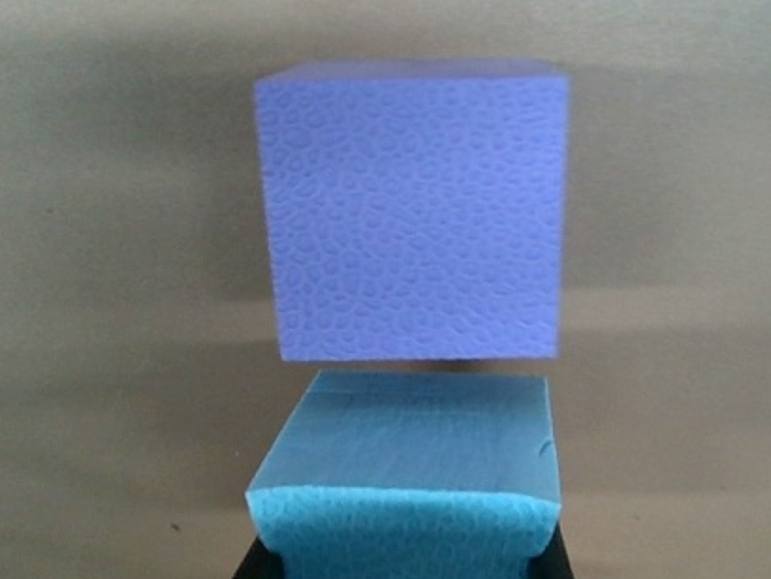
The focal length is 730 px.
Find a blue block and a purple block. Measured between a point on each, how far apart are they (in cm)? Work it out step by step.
Blue block: at (403, 495), depth ≈ 13.5 cm
Purple block: at (414, 172), depth ≈ 13.8 cm
Gap in the image plane ≈ 6.0 cm
Depth gap = 13.8 - 13.5 = 0.3 cm
Straight-line distance = sqrt(gap in the image plane^2 + depth gap^2) = sqrt(6.0^2 + 0.3^2) = 6.0 cm
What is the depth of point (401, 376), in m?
0.186
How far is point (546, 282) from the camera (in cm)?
14.6
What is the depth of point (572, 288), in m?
0.214
